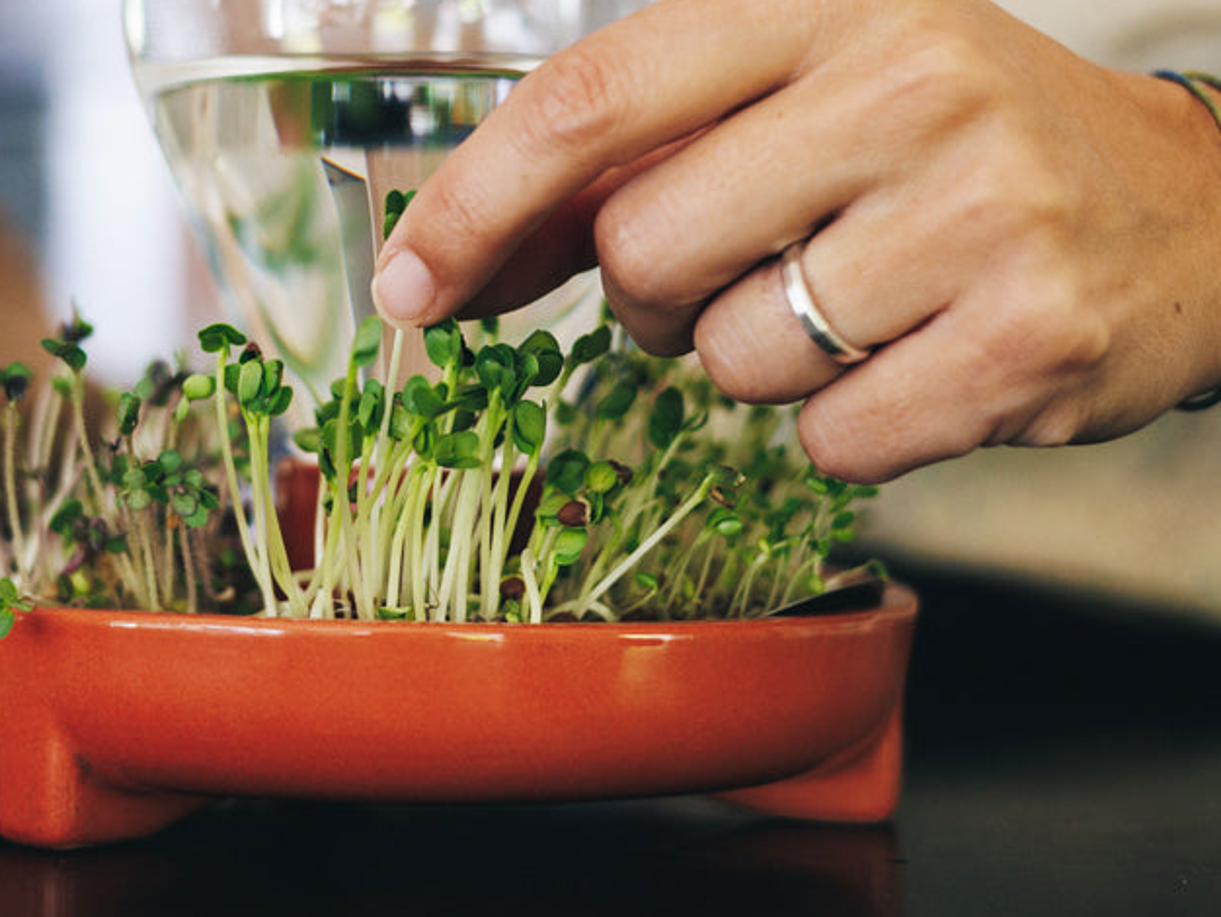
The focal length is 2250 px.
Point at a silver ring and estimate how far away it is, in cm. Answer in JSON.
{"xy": [814, 313], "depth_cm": 36.6}
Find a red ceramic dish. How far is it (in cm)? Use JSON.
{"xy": [400, 711], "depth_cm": 34.6}
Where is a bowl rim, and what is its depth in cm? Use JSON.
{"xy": [476, 633], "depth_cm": 34.6}
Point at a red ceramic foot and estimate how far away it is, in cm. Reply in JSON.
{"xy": [65, 789], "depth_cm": 37.5}
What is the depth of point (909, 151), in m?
0.36
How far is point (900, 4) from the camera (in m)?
0.36
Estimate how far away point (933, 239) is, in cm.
35.8
